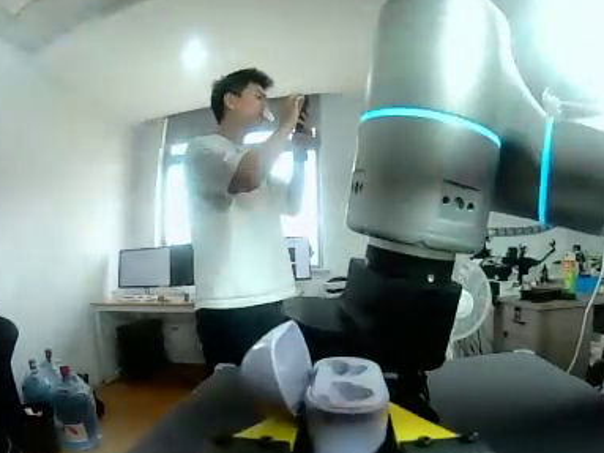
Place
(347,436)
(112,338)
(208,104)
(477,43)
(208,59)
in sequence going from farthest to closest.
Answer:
(208,104) → (112,338) → (208,59) → (477,43) → (347,436)

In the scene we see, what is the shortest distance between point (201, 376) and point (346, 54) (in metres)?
2.925

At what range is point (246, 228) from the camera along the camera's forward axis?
1.089 meters

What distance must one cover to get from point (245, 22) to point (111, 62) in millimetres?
1099

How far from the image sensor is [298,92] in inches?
115.91

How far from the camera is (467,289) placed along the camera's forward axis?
1.084 metres

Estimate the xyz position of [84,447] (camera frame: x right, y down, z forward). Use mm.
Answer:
(-1281, 1124, 1244)

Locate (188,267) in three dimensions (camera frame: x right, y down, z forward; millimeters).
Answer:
(-951, 313, 2645)

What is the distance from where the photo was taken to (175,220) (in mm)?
3200

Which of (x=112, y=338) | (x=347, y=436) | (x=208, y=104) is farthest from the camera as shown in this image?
(x=208, y=104)

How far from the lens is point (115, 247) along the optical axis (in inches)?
110.19

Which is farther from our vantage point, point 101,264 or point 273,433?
point 101,264

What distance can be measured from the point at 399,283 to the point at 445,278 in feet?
0.105

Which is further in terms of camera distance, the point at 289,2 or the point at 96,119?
the point at 96,119

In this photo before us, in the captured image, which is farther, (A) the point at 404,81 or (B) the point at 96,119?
(B) the point at 96,119

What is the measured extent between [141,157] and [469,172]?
3610mm

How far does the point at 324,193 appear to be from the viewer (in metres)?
2.929

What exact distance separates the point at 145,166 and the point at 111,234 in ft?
2.694

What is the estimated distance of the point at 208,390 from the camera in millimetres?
515

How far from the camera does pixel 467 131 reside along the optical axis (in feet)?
0.545

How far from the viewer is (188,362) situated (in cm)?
285.9

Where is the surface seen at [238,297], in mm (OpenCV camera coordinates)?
(-205, 222, 1037)

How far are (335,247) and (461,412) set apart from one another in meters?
2.502
